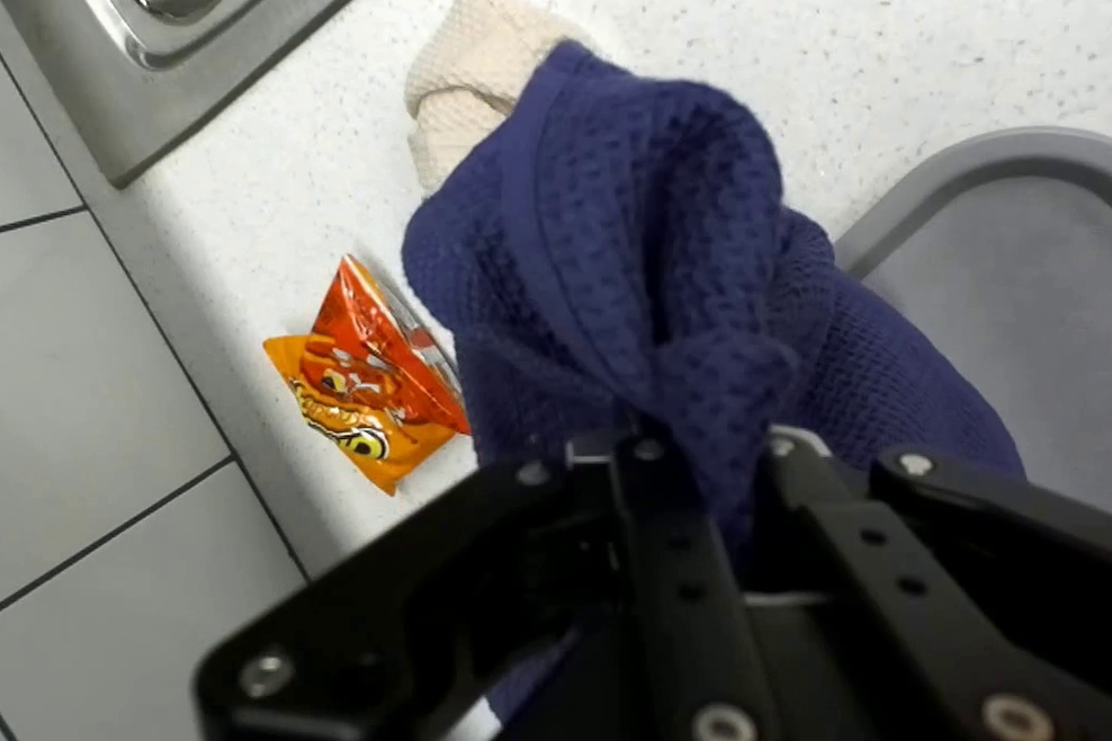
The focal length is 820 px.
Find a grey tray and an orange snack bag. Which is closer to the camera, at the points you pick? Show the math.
Grey tray: at (1038, 243), depth ≈ 31.5 cm
Orange snack bag: at (368, 373), depth ≈ 45.0 cm
Compare the depths: 31.5 < 45.0
Answer: grey tray
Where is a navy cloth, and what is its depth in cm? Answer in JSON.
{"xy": [633, 288], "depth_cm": 13.4}
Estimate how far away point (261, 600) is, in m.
0.573
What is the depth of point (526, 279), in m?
0.142
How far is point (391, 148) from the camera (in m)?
0.441
